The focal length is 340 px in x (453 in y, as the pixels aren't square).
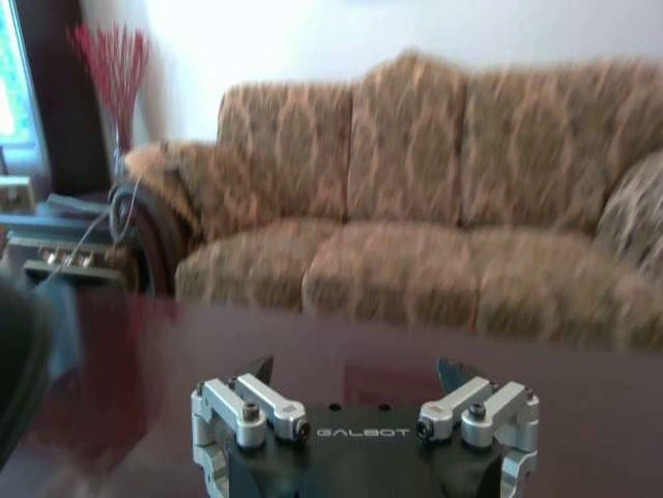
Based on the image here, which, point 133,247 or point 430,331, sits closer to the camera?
point 430,331

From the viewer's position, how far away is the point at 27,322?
27.3 centimetres

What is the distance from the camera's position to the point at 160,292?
1.385 meters

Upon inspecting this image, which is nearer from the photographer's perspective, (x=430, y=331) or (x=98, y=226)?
(x=430, y=331)

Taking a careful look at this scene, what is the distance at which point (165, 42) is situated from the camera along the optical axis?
217.1 centimetres

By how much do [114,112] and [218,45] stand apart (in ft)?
2.440

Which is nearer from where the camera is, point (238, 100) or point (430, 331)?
point (430, 331)

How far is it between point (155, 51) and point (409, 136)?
5.747ft

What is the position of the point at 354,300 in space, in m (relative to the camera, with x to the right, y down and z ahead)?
(0.064, 0.114, 1.084)

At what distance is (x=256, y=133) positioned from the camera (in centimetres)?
177.1

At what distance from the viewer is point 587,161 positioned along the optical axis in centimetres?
136.3

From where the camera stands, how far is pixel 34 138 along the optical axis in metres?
2.084

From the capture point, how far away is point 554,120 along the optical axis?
54.61 inches

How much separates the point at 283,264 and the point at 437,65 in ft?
3.404

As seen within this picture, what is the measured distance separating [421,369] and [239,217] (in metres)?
1.113

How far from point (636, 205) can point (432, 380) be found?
1140 millimetres

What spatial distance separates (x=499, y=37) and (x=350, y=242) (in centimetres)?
111.9

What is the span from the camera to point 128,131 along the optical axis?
86.71 inches

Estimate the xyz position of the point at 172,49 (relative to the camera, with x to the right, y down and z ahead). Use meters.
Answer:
(-1.052, -0.985, 2.168)

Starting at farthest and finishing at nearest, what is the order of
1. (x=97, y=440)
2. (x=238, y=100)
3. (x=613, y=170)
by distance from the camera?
(x=238, y=100), (x=613, y=170), (x=97, y=440)

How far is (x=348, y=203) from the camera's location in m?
1.676

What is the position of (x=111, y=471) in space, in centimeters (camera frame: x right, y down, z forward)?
(-28.4, 20.9, 42.3)

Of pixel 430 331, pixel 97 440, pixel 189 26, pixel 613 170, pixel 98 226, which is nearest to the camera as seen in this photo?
pixel 97 440
